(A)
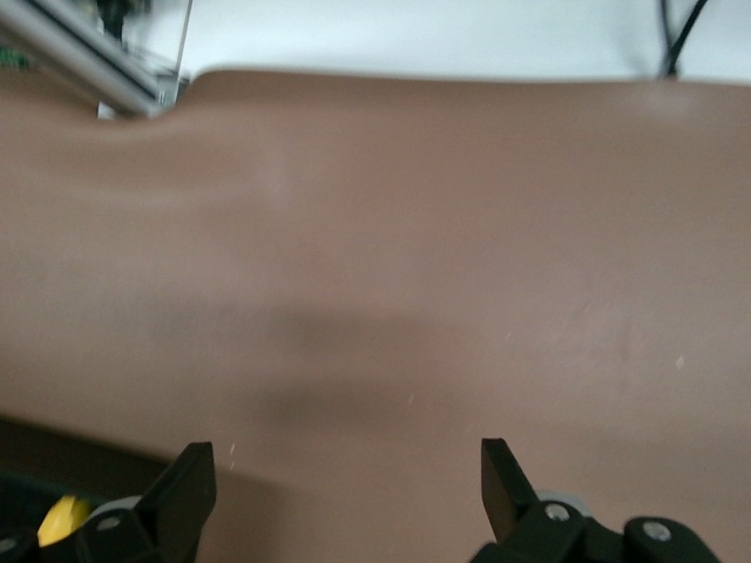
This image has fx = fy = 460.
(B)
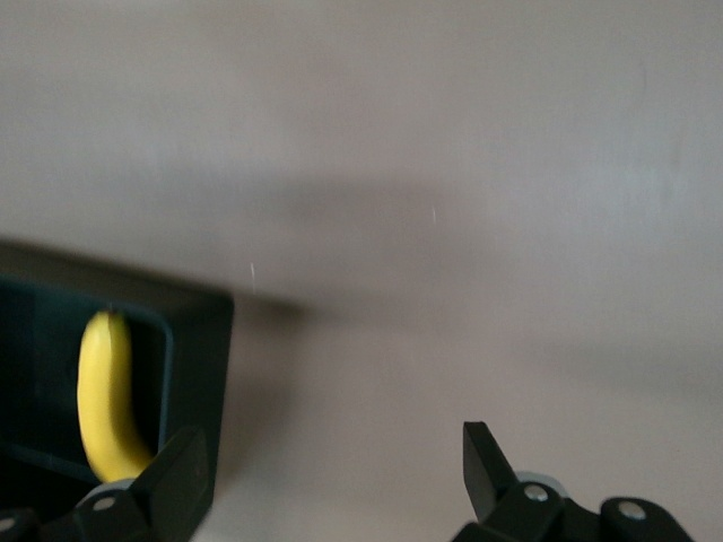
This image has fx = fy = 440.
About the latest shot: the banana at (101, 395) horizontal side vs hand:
left
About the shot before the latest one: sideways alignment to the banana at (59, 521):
231 millimetres left
